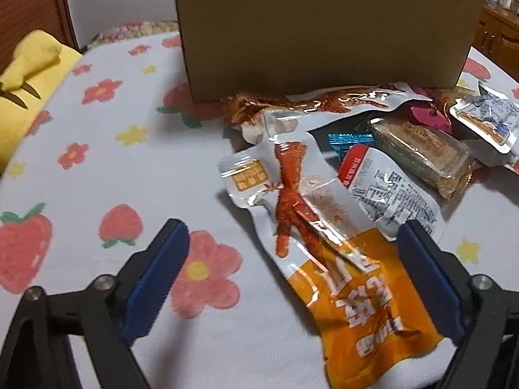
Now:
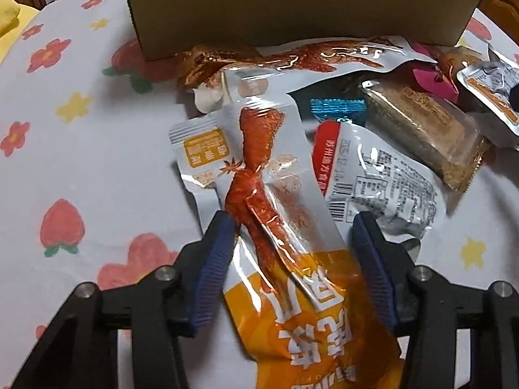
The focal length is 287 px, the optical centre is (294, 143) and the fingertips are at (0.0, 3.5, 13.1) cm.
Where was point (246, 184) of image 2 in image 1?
[290, 196]
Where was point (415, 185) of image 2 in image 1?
[416, 199]
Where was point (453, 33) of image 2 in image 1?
[451, 77]
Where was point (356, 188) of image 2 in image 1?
[368, 193]
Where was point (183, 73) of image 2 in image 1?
[228, 113]
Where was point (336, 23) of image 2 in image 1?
[351, 73]
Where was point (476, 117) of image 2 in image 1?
[468, 143]
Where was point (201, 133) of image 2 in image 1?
[243, 164]
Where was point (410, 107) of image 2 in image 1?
[409, 137]
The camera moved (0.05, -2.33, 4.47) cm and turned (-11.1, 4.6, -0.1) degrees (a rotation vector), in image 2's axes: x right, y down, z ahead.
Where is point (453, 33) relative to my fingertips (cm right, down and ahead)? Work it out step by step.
Same point in image 1: (451, 77)
Lens distortion: too large to triangulate
Depth by eye ≈ 24.6 cm
Right of the camera ≈ 16.2 cm
Down from the camera ≈ -11.3 cm
Offset = (right, down, depth) - fingertips = (16.2, -11.3, 24.6) - (0.0, 3.5, 13.1) = (16.2, -14.8, 11.5) cm
Would closing now pinch that exact spot? no
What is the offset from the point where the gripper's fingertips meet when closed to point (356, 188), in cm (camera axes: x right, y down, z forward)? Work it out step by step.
Same point in image 1: (368, 193)
Lens distortion: small
Corrected for the turn = (368, 193) rotated by (11.1, -4.6, 0.1) degrees = (343, 137)
Disparity in y = 137 - 188 = -51 px
Pixels from centre = 137 - 143 = -6 px
Depth = (focal length · move down - pixels from centre · move ahead) / disparity = (287 · (-2.33) - (-6) · 4.47) / (-51) = (-668.71 - (-26.82)) / (-51) = -641.89 / (-51) = 12.6 cm
Right of the camera = (x - centre x) · depth / focal length = (356 - 294) · 12.6 / 287 = 2.7 cm
Down from the camera = (y - centre y) · depth / focal length = (188 - 143) · 12.6 / 287 = 2.0 cm
Offset = (right, down, depth) - fingertips = (2.7, 2.0, 12.6) - (0.0, 3.5, 13.1) = (2.7, -1.5, -0.5) cm
Would closing now pinch that exact spot? maybe
